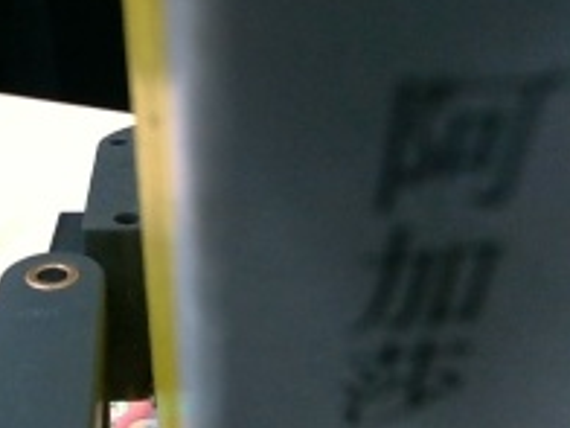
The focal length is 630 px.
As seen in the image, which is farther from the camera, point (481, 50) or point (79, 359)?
point (79, 359)

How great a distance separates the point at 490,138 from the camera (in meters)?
0.039

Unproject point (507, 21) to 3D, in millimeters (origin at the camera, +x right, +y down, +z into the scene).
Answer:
(11, -10, 36)

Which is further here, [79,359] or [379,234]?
[79,359]

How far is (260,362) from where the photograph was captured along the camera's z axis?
4.6cm

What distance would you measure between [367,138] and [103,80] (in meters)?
1.322

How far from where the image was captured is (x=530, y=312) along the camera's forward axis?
46 millimetres

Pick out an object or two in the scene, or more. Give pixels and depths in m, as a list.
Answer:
- yellow book [449,208]: 0.041 m

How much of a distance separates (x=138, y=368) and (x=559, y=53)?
2.80 inches

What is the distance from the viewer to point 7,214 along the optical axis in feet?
1.386

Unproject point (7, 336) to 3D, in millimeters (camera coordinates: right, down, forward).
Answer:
(-30, 13, 64)

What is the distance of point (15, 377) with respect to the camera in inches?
2.33

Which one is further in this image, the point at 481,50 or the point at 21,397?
the point at 21,397

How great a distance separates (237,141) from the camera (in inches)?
1.45

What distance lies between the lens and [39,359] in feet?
0.203

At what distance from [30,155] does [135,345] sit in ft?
1.468

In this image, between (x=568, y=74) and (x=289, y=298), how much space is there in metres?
0.021

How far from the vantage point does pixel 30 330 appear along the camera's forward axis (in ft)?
0.216
